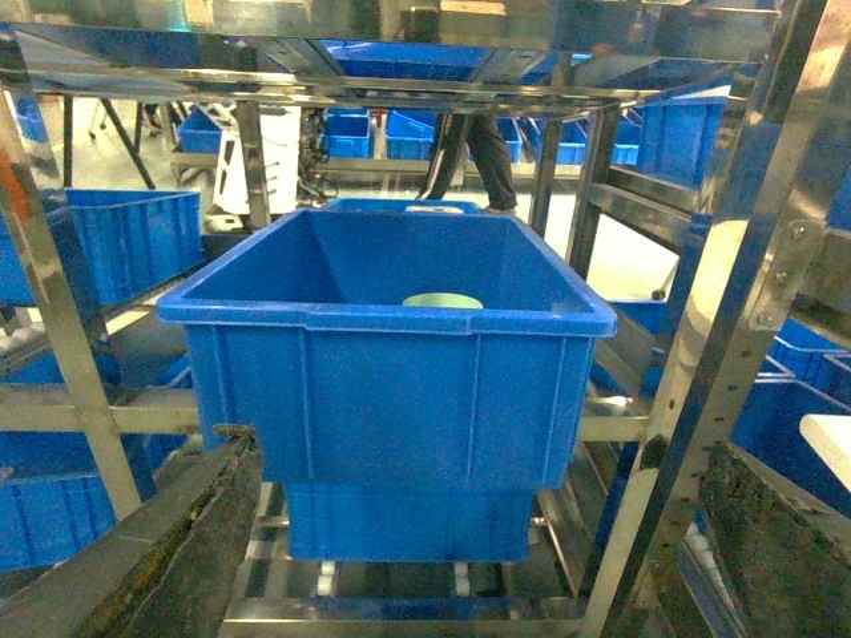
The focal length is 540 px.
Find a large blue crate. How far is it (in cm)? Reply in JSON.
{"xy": [359, 388], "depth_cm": 42.3}
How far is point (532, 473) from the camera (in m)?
0.466
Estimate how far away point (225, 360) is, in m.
0.412
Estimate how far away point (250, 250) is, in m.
0.578
